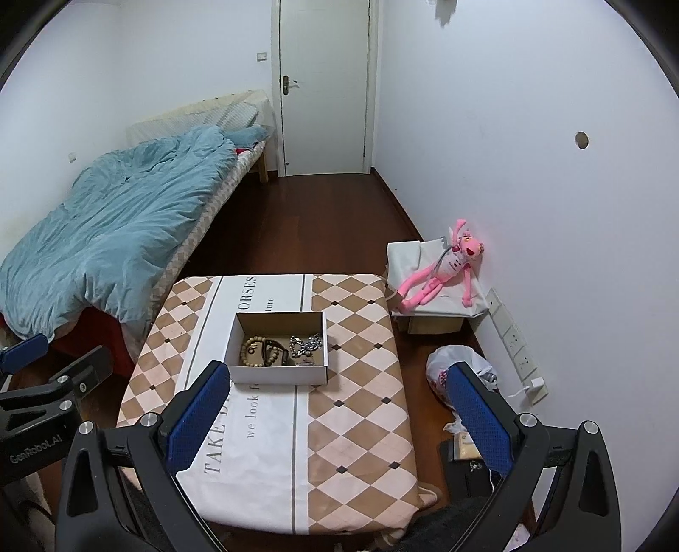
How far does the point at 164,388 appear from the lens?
0.419 meters

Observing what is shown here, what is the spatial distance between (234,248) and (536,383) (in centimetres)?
164.1

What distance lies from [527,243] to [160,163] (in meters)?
2.116

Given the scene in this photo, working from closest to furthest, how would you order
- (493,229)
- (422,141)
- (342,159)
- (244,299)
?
(244,299) → (493,229) → (422,141) → (342,159)

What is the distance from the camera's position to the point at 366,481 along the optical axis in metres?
0.325

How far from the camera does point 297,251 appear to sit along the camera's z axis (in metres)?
1.516

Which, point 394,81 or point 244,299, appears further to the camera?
point 394,81

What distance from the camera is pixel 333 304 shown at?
599mm

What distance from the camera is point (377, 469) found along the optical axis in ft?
1.110

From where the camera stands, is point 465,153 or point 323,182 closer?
point 465,153

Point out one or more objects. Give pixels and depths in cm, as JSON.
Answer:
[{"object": "pink plush toy", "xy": [446, 272], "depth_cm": 97.3}, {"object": "white plastic bag", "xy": [460, 354], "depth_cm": 84.3}, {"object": "beads", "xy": [248, 347], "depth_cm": 50.1}, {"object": "box", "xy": [278, 376], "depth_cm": 42.2}]

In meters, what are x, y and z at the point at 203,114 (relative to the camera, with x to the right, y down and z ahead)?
(-1.205, -1.571, 1.732)

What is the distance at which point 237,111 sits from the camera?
1776 millimetres

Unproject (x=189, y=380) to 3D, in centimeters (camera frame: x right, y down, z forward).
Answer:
(-29.4, 18.3, 44.0)

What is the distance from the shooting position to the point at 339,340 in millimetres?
528

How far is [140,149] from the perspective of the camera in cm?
141.0

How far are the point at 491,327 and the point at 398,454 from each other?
0.697 m

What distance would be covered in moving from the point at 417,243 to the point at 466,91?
75.2 cm
